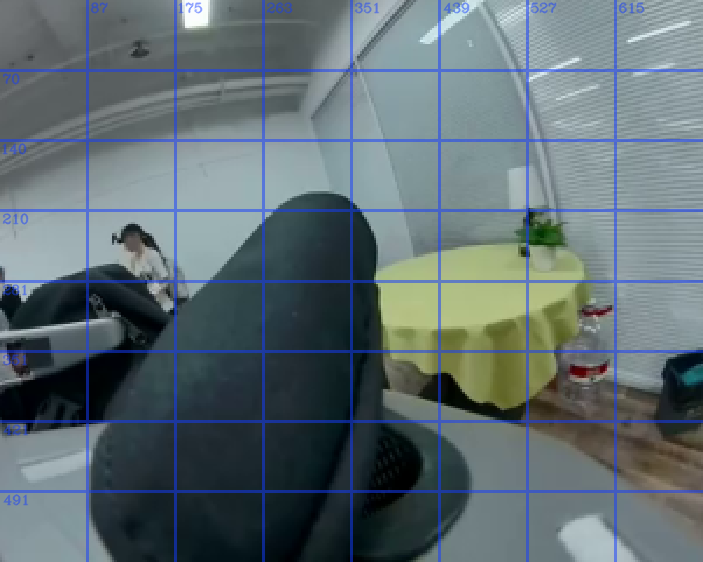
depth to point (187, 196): 2.16 m
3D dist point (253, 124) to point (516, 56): 2.63 m
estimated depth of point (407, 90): 1.31 m
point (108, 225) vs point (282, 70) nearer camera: point (108, 225)
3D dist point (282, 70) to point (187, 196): 1.82 m
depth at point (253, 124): 2.36 m
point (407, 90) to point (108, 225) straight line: 3.06 m
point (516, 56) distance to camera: 0.73 m
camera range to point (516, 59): 0.74 m
